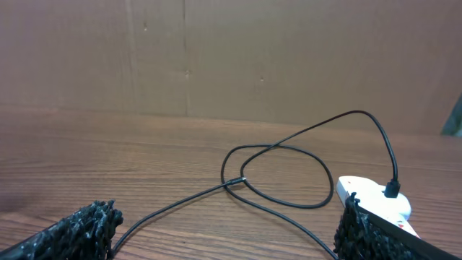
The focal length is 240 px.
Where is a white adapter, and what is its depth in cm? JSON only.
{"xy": [390, 208], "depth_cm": 27.9}
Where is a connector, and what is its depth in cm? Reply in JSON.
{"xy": [392, 188], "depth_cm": 28.4}
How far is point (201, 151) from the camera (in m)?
0.486
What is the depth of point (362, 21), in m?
0.516
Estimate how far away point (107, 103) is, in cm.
66.0
